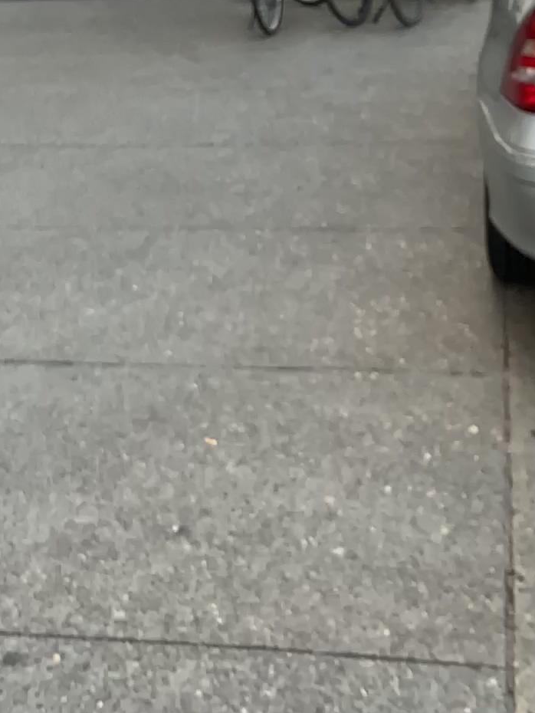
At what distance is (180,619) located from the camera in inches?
91.5

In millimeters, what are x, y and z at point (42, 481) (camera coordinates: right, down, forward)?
(-498, 275, 2795)

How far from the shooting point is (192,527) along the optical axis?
2599 millimetres

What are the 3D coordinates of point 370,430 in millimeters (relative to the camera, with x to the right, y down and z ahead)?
(241, 170, 2941)

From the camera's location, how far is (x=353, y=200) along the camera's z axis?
177 inches

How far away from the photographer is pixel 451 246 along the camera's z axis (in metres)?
4.04

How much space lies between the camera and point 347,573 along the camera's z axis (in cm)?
243

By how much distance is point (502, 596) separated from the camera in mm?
2335

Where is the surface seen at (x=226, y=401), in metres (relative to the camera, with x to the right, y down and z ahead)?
(-0.10, 0.11, 3.12)

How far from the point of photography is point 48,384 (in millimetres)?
3260

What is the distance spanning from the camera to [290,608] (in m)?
2.34

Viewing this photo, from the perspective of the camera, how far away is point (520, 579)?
7.81ft
